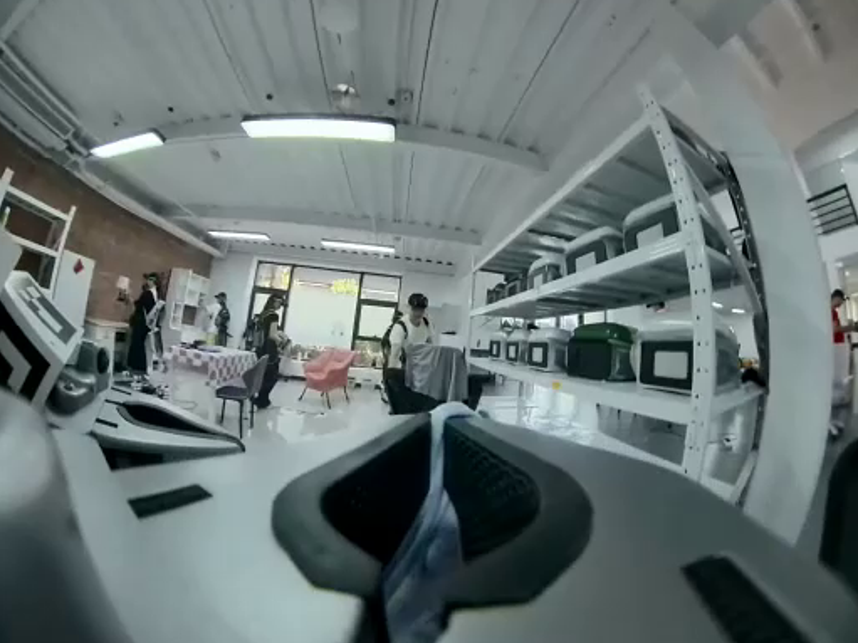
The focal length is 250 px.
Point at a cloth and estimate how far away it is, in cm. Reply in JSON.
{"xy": [435, 371], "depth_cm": 113.2}
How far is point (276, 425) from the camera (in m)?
2.276
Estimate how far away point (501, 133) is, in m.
1.884
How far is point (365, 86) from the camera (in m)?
1.488
